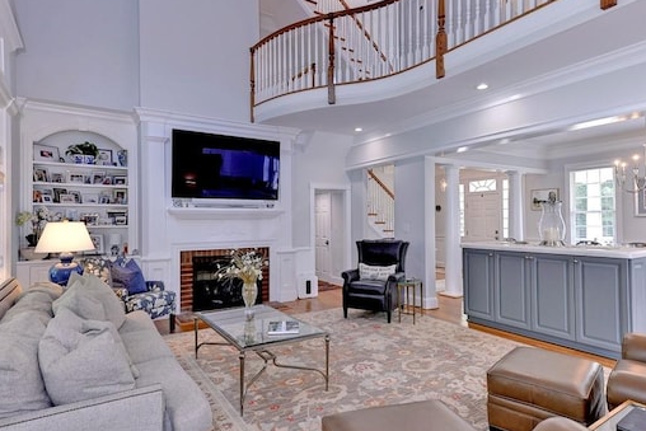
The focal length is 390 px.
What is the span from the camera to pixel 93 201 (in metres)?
5.55

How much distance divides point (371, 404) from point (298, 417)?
0.54 m

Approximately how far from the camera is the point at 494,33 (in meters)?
3.61

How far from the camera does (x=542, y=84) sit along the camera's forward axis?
160 inches

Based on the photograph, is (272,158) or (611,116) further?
(272,158)

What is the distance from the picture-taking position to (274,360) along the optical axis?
136 inches

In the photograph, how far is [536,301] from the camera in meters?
4.19

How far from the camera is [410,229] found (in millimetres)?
6106

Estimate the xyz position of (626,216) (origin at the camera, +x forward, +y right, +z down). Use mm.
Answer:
(7165, 5548, 26)

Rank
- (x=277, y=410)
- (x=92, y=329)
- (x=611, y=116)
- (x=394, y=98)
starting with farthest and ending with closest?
(x=394, y=98) → (x=611, y=116) → (x=277, y=410) → (x=92, y=329)

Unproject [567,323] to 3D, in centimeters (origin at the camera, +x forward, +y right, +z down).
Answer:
(392, 246, 109)

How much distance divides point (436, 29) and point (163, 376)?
4244 millimetres

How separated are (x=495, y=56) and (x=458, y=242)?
388 centimetres

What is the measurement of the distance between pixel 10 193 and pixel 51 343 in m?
3.37

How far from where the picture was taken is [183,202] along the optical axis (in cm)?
564

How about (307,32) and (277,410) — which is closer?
(277,410)

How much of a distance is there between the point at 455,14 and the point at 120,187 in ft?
16.0

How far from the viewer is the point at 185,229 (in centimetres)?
575

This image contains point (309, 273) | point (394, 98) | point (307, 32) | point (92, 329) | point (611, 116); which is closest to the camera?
point (92, 329)

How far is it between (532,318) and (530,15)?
2.98 meters

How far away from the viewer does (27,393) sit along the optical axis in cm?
156

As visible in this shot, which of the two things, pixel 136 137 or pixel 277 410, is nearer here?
pixel 277 410

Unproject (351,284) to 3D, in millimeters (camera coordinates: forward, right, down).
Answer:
(5265, 387, 929)
